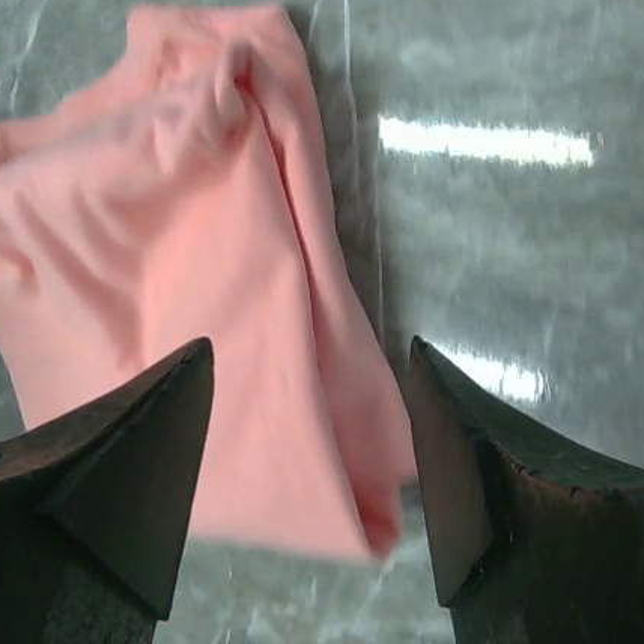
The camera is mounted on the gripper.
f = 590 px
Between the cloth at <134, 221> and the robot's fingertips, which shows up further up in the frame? In the frame, the cloth at <134, 221> appears further up.
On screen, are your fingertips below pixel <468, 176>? Yes.
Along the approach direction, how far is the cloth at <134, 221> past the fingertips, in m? 0.095 metres in the pointing direction.
